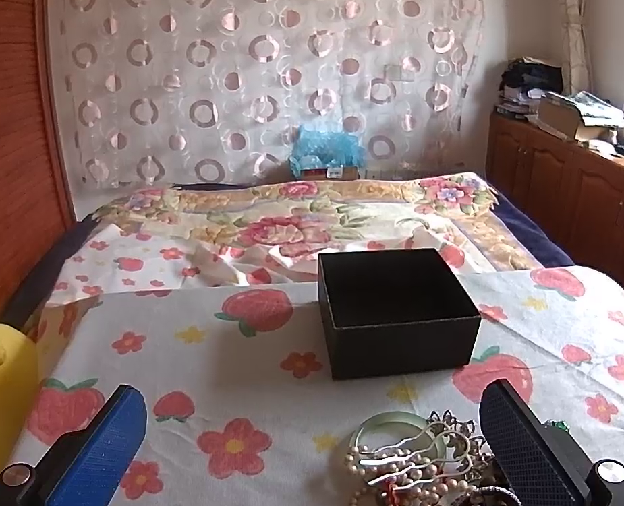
How much distance separates the camera from the spot at pixel (498, 81), in metres? Answer in JSON.
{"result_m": 2.10}
How much distance separates the camera from the spot at pixel (519, 59), in metres? Answer in JSON.
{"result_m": 1.92}
How much distance separates the camera from the spot at pixel (326, 136), in metres? Answer in JSON.
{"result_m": 2.16}
How much distance separates the camera from the spot at pixel (386, 70), in metres? Answer in JSON.
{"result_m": 2.03}
